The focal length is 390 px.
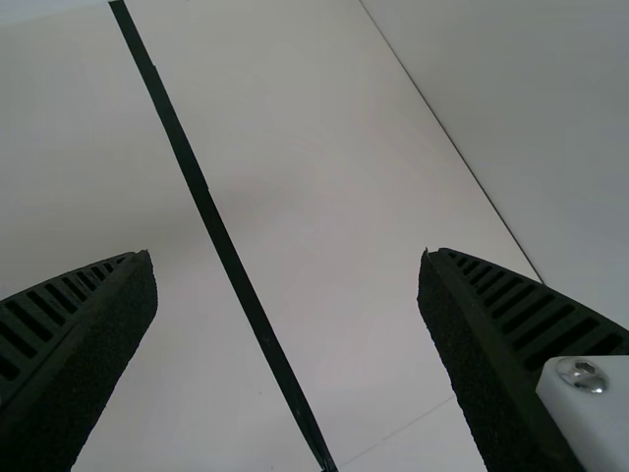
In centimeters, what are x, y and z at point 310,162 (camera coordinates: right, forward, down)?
(-0.6, 45.4, -8.5)

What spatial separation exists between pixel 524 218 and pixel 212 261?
35.0 centimetres

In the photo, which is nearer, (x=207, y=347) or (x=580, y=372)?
(x=580, y=372)

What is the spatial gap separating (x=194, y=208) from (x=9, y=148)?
209 mm

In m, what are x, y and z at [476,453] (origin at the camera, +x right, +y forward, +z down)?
(0.157, 0.374, 0.214)

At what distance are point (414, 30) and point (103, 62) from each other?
0.38m

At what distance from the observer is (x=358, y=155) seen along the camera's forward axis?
1.528 ft

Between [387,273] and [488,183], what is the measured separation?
17.3 cm

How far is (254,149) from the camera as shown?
17.69 inches

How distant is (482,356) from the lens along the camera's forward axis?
7.4 centimetres

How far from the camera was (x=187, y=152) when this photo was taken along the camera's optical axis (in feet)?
1.43

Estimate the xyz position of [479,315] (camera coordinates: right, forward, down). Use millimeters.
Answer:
(35, 82, 17)

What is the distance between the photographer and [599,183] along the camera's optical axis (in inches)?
13.60

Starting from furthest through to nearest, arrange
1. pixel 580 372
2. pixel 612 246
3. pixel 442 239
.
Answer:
pixel 442 239 → pixel 612 246 → pixel 580 372

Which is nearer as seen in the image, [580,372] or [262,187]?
[580,372]

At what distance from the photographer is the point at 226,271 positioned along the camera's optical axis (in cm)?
39.9

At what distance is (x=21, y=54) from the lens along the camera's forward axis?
0.45 meters

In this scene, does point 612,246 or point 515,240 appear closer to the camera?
point 612,246

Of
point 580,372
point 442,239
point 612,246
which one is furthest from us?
point 442,239

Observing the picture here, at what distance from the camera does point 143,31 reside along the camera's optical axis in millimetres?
483

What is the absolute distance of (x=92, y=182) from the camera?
1.349ft

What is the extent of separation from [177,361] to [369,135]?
0.33 meters

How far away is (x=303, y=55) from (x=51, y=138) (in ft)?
1.03
